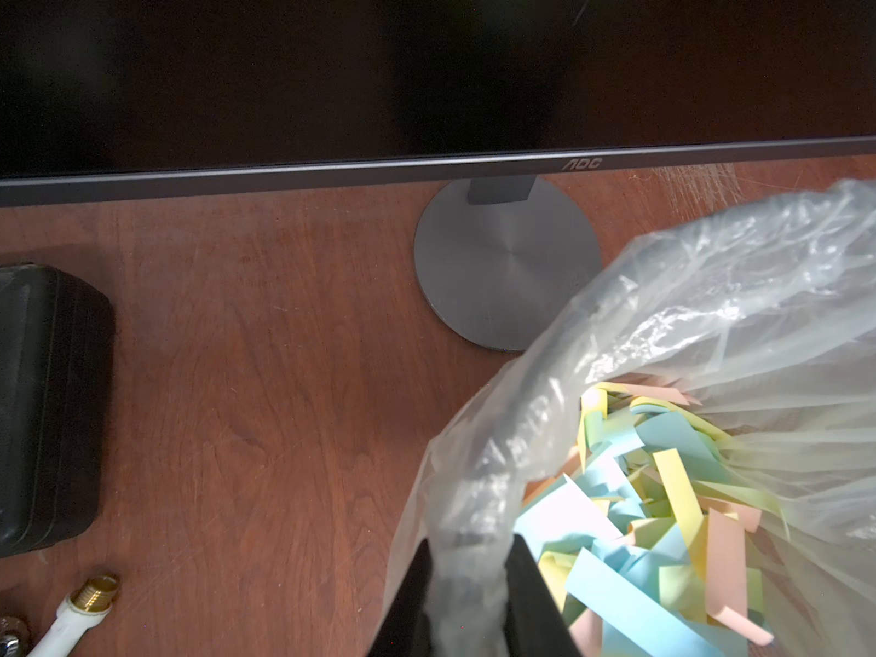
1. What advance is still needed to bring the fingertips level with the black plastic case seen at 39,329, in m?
Around 0.163 meters to go.
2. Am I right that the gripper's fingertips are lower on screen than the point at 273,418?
Yes.
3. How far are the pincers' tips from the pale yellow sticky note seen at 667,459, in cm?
My estimate: 12.8 centimeters.
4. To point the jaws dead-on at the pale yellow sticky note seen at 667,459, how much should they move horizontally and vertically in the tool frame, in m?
You'd move 0.094 meters to the right and 0.047 meters down.
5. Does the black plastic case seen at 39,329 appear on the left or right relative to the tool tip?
Going by the photo, left.
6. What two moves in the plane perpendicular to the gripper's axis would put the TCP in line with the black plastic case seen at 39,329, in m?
In gripper coordinates, pointing the fingers straight at the black plastic case seen at 39,329 calls for a shift of 0.297 meters to the left and 0.023 meters down.
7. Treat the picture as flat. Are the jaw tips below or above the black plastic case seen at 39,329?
In the picture, the jaw tips are below the black plastic case seen at 39,329.
